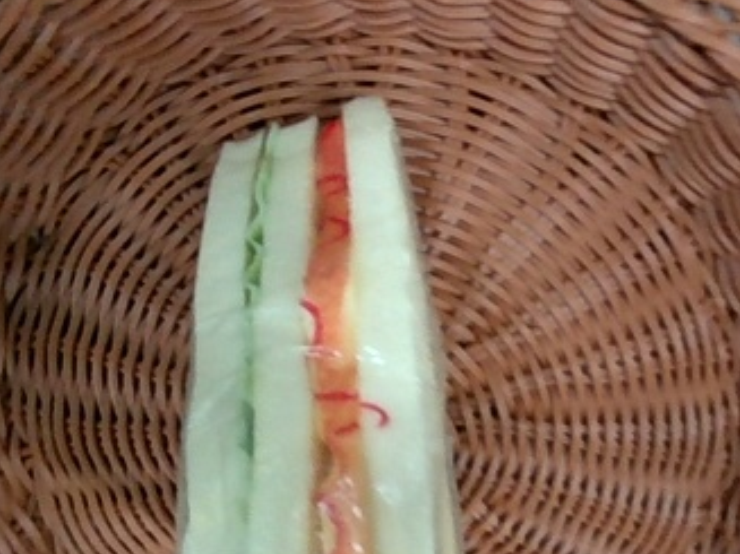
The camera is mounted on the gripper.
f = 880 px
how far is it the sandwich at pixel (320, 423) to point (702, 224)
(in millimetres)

Straight line: 126 mm.

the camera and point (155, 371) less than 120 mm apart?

no

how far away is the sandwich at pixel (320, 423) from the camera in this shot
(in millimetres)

174 mm.

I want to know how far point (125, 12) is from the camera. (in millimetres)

Its depth is about 224 mm.

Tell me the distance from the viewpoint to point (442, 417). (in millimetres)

It's about 181 mm away.

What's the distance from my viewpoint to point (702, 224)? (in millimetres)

I'd estimate 234 mm.

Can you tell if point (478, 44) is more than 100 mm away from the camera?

yes

